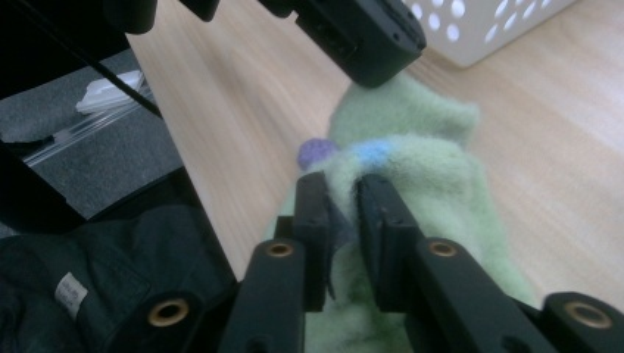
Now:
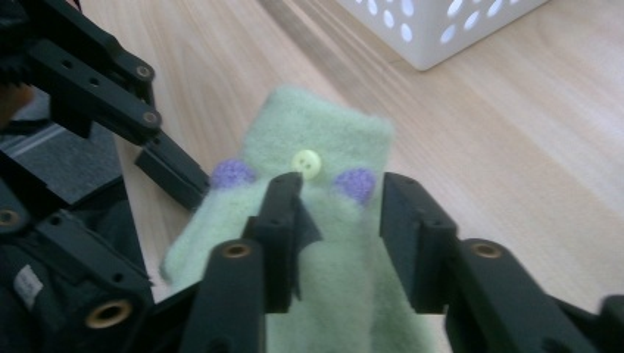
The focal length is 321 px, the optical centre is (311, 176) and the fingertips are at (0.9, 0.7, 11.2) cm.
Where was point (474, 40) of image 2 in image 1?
[509, 40]
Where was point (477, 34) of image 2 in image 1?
[513, 34]
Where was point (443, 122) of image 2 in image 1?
[491, 111]
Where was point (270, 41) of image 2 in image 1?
[315, 46]
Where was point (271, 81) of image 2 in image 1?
[321, 81]
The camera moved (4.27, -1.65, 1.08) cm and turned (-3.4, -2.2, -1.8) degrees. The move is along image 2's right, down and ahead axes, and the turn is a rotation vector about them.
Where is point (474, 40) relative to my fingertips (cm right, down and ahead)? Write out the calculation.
In image 1: (509, 40)
Lens distortion: small
Corrected for the turn = (509, 40) rotated by (3.4, 2.2, 1.8) degrees = (537, 20)
Disparity in x = 537 - 474 = 63 px
Pixels from centre = 537 - 311 = 226 px
Depth = (focal length × move right - pixels from centre × move ahead) / disparity = (321 × 4.27 - 226 × 1.08) / 63 = (1370.67 - 244.08) / 63 = 1126.59 / 63 = 17.9 cm
Right of the camera ≈ 9.2 cm
Down from the camera ≈ -7.7 cm
Offset = (right, down, depth) - fingertips = (9.2, -7.7, 17.9) - (0.9, 0.7, 11.2) = (8.3, -8.4, 6.7) cm
Between the fingers? no
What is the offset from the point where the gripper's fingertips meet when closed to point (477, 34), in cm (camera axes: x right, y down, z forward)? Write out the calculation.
In image 1: (513, 34)
Lens distortion: small
Corrected for the turn = (513, 34) rotated by (3.4, 2.2, 1.8) degrees = (542, 14)
Disparity in x = 542 - 477 = 65 px
Pixels from centre = 542 - 311 = 231 px
Depth = (focal length × move right - pixels from centre × move ahead) / disparity = (321 × 4.27 - 231 × 1.08) / 65 = (1370.67 - 249.48) / 65 = 1121.19 / 65 = 17.2 cm
Right of the camera = (x - centre x) × depth / focal length = (477 - 311) × 17.2 / 321 = 8.9 cm
Down from the camera = (y - centre y) × depth / focal length = (34 - 176) × 17.2 / 321 = -7.6 cm
Offset = (right, down, depth) - fingertips = (8.9, -7.6, 17.2) - (0.9, 0.7, 11.2) = (8.0, -8.3, 6.0) cm
Between the fingers? no
